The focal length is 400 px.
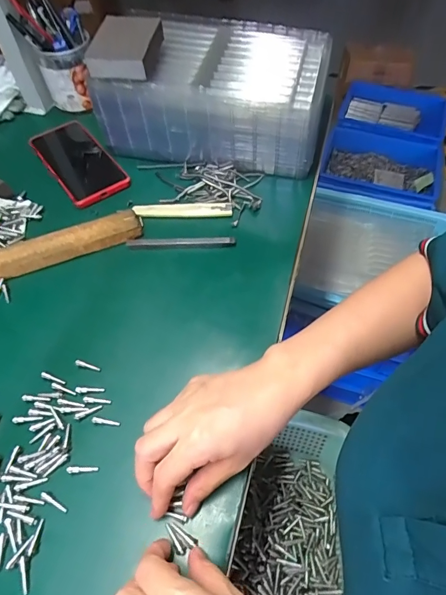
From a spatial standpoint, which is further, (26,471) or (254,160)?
(254,160)

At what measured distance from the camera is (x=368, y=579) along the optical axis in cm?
19.1

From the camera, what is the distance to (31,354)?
0.392 metres

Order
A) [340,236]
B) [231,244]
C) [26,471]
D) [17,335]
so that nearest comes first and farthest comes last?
1. [26,471]
2. [17,335]
3. [231,244]
4. [340,236]

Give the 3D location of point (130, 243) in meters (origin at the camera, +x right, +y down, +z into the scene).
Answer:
(-0.105, -0.061, 0.463)

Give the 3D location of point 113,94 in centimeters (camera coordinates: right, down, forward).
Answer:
(-12.7, -23.8, 48.2)

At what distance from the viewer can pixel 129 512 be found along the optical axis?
1.033ft

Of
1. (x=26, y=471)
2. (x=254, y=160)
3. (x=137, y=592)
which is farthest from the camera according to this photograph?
(x=254, y=160)

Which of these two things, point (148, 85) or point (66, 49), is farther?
point (66, 49)

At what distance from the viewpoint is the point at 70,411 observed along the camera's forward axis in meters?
0.358

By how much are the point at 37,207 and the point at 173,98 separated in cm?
21.2

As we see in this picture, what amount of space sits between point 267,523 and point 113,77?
51.7cm

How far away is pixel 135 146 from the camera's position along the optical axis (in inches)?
21.01

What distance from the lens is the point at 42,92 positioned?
1.939 ft

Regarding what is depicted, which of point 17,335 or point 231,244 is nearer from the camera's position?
point 17,335

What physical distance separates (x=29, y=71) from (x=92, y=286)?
0.349m

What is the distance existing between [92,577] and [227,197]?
1.321ft

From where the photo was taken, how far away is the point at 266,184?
1.713 feet

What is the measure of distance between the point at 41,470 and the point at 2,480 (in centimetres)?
3.0

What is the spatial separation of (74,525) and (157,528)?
0.210 feet

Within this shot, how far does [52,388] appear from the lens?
0.371 metres

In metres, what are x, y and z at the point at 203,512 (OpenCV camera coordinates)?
(-0.015, 0.168, 0.309)

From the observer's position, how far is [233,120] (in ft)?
1.549
